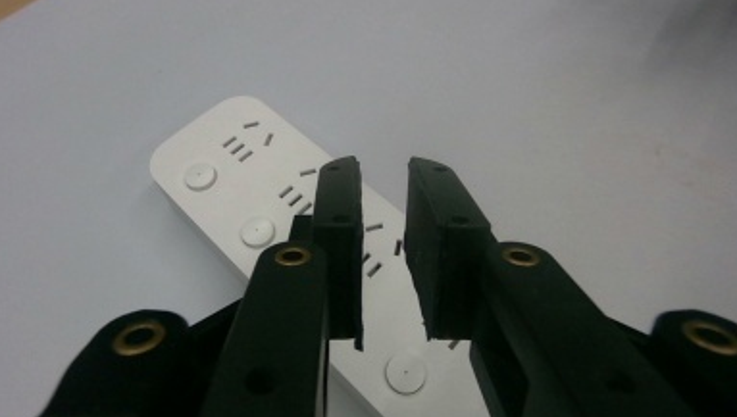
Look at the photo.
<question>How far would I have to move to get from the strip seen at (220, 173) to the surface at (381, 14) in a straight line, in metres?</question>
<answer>Roughly 0.182 m in a straight line.</answer>
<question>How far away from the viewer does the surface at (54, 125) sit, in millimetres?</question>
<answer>Roughly 246 mm.</answer>
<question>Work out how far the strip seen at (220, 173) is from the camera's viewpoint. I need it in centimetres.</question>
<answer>Close to 19.4 cm.</answer>
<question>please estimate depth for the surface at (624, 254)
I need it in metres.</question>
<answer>Roughly 0.211 m from the viewpoint.</answer>
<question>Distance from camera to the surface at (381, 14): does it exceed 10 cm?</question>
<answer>Yes</answer>
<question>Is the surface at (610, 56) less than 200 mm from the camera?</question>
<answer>No</answer>
